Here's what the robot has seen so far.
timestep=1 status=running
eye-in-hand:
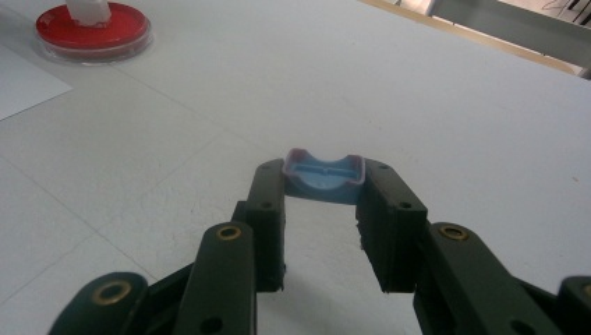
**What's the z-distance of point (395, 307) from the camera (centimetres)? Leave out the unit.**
13.4

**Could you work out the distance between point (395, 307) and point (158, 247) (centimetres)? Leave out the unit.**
11.0

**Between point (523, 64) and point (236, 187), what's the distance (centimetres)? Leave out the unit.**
35.3

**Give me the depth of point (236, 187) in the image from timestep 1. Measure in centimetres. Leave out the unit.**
16.6

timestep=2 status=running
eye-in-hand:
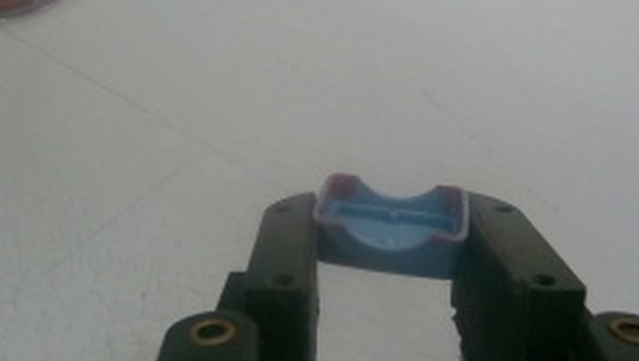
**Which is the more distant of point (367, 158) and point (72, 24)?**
point (72, 24)

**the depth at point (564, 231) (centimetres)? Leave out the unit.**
19.6

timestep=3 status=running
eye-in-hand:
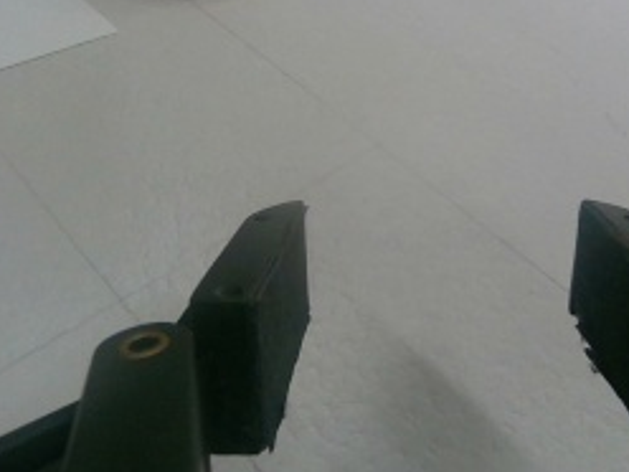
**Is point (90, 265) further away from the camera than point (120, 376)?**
Yes

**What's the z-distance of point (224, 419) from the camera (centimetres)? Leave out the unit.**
7.5

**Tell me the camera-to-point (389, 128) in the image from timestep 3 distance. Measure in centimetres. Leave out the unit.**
18.9

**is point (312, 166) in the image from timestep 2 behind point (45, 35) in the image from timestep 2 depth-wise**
No

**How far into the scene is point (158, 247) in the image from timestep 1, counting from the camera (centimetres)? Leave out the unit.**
13.8

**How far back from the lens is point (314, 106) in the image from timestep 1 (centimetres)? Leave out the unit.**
22.5

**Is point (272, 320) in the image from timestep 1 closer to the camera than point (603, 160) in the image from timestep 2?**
Yes

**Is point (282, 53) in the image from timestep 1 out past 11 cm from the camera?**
Yes

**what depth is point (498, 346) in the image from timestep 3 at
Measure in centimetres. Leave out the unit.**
13.9

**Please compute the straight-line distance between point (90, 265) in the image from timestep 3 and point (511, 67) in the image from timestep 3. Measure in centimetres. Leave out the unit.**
17.2

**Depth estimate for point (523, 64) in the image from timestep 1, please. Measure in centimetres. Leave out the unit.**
33.2

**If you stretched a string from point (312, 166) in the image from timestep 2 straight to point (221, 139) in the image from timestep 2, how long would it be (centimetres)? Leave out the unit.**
3.4

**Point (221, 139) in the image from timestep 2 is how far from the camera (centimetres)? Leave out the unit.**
20.6

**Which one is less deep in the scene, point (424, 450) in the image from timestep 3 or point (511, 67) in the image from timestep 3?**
point (424, 450) in the image from timestep 3

